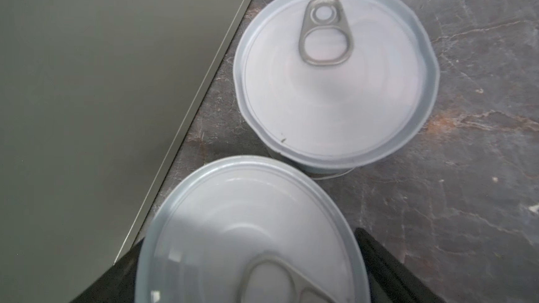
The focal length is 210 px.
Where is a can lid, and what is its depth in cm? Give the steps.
Location: (249, 250)
Endpoints: (145, 238), (353, 238)
Apparent span = 353 - 145 = 208 px
Actual span ≈ 7.0 cm
Distance from the camera = focal length · actual span / apparent span = 210 · 7.0 / 208 = 7.1 cm
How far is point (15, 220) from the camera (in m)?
0.073
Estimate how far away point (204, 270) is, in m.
0.070
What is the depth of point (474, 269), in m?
0.105
